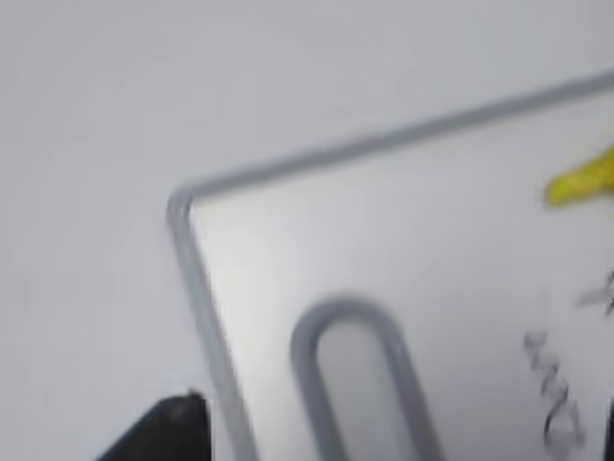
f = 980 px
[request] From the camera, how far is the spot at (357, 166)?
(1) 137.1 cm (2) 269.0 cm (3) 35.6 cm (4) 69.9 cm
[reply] (3)
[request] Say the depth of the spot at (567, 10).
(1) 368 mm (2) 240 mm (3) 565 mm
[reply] (1)
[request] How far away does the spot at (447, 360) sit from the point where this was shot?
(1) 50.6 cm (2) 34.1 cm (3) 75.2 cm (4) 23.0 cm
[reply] (2)
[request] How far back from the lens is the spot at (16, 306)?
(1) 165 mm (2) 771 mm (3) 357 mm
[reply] (3)
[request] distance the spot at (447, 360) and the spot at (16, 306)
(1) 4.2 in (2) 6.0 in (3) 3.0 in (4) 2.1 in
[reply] (2)
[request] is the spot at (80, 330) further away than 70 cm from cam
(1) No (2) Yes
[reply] (1)
